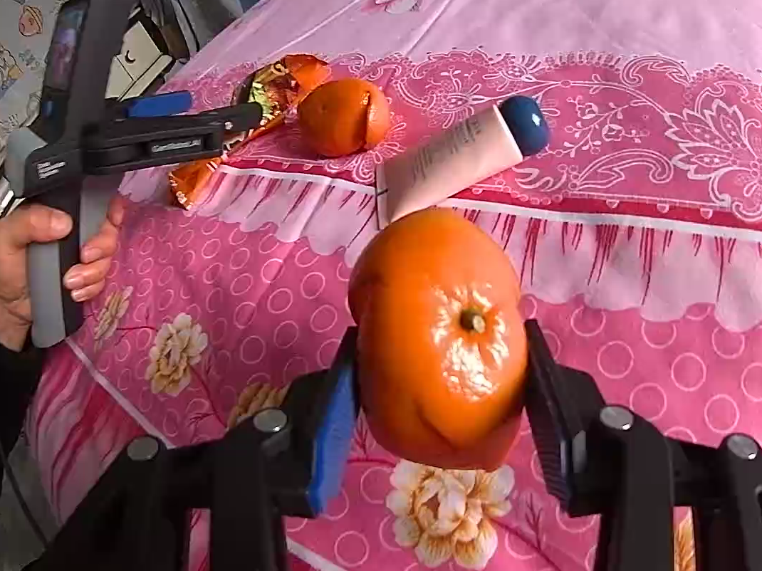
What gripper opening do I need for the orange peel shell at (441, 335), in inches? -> About 1.6 in across.
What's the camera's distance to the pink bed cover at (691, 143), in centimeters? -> 19.9 cm, roughly.
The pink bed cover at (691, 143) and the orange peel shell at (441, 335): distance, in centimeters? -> roughly 18.1 cm
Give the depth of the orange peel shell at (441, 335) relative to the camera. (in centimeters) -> Roughly 9.3 cm from the viewpoint.
